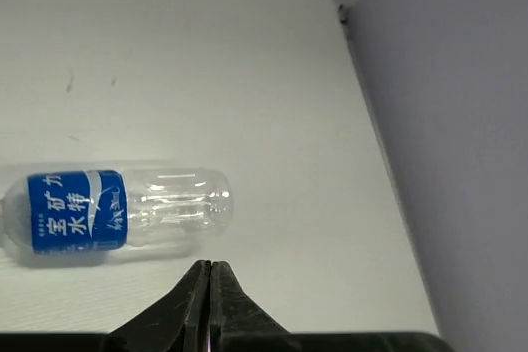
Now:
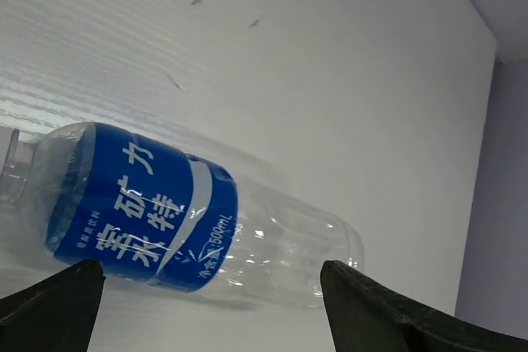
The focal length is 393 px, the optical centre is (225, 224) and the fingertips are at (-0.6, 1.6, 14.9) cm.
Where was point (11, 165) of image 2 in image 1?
out of view
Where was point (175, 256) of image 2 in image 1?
[95, 222]
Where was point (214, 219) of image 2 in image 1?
[109, 196]
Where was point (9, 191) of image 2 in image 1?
out of view
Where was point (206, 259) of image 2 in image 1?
[114, 218]
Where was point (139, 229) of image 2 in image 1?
[66, 214]
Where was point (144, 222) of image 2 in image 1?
[67, 210]
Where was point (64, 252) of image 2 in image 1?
[36, 242]
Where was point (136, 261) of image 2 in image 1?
[75, 233]
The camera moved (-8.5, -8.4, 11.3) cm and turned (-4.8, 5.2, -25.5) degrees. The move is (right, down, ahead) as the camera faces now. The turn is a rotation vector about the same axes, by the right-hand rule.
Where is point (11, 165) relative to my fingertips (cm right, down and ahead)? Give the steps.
In image 1: out of view, so can't triangulate
Estimated depth ≈ 13.8 cm
Right of the camera = (x - centre x) · depth / focal length = (11 - 225) · 13.8 / 393 = -7.5 cm
Down from the camera = (y - centre y) · depth / focal length = (165 - 224) · 13.8 / 393 = -2.1 cm
From the fingertips = (right, down, depth) - fingertips = (-7.5, -2.1, 13.8) - (-0.6, 1.6, 14.9) = (-6.9, -3.7, -1.1) cm
Between the fingers? no
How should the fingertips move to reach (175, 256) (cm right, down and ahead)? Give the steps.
In image 1: (95, 222)
Lens distortion: small
Corrected for the turn = (95, 222) rotated by (4.8, -5.2, 25.5) degrees = (75, 123)
Shift in y = 123 - 256 = -133 px
Pixels from centre = 123 - 224 = -101 px
Depth = (focal length · move down - pixels from centre · move ahead) / shift = (393 · (-8.4) - (-101) · 11.3) / (-133) = (-3301.2 - (-1141.3)) / (-133) = -2159.9 / (-133) = 16.2 cm
Right of the camera = (x - centre x) · depth / focal length = (175 - 225) · 16.2 / 393 = -2.1 cm
Down from the camera = (y - centre y) · depth / focal length = (256 - 224) · 16.2 / 393 = 1.3 cm
From the fingertips = (right, down, depth) - fingertips = (-2.1, 1.3, 16.2) - (-0.6, 1.6, 14.9) = (-1.5, -0.3, 1.3) cm
Between the fingers? maybe
